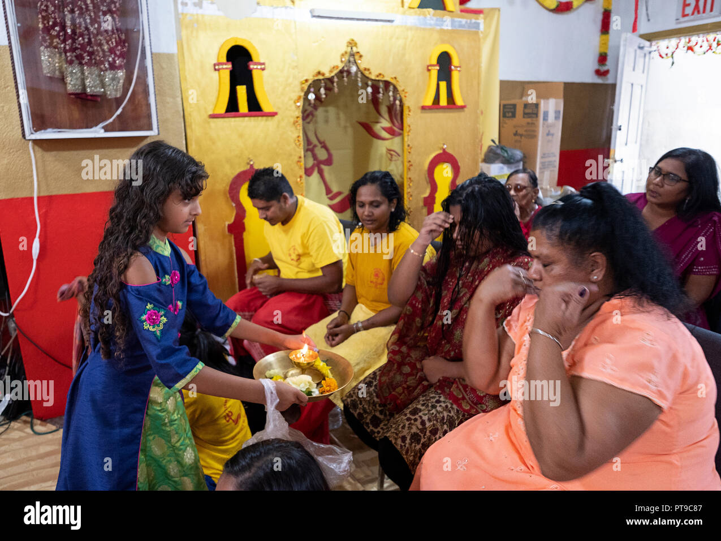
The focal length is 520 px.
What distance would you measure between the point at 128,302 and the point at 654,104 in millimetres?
7961

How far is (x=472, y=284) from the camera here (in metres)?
2.12

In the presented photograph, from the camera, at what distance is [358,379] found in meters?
2.54

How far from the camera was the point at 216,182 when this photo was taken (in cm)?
373

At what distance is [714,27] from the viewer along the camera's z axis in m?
5.49

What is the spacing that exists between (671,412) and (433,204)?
11.6 feet

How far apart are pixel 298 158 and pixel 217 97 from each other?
708 millimetres

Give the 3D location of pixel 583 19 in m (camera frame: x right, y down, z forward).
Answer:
(2.55, -2.87, 5.96)

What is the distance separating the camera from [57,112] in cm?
299

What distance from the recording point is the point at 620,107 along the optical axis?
591 cm

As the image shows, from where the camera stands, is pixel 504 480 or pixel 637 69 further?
pixel 637 69

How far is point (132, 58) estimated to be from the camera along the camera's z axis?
123 inches

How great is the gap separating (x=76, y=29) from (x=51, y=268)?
137 cm

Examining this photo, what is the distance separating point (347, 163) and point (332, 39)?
1.43m

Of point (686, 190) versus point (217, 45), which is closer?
point (686, 190)

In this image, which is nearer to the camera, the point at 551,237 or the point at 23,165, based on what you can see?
the point at 551,237

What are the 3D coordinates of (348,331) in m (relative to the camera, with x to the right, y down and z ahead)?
(-0.07, 0.32, 2.78)

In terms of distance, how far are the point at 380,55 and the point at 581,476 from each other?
3.57m

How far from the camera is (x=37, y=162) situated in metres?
2.99

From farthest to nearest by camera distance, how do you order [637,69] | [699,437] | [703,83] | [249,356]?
[703,83] > [637,69] > [249,356] > [699,437]

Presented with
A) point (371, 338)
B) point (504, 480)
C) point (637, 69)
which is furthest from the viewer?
point (637, 69)

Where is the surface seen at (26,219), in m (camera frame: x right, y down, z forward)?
(-1.91, -0.29, 3.01)

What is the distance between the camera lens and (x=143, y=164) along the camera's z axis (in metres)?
1.69
